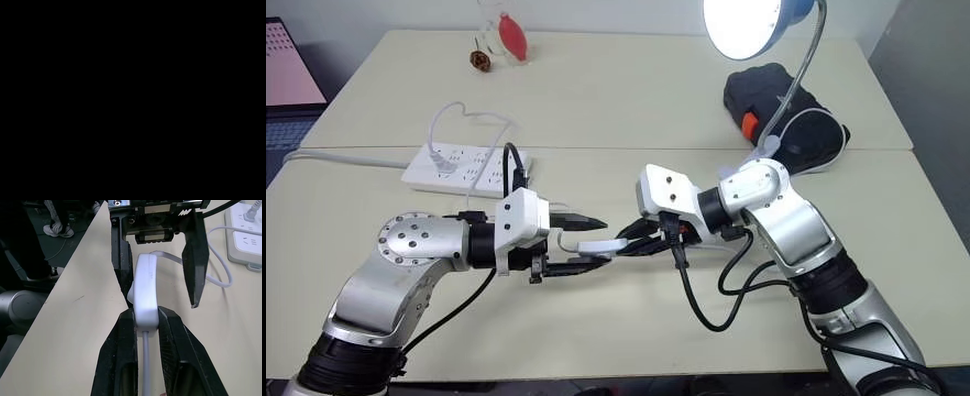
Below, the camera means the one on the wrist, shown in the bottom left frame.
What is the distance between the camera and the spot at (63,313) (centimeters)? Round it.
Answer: 21cm
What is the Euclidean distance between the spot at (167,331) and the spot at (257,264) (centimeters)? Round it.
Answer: 29cm
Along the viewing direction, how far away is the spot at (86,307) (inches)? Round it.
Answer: 8in
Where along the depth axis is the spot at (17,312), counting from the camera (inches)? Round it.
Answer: 13in
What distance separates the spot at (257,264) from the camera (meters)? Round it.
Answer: 0.27m
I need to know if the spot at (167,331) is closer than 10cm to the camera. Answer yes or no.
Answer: yes
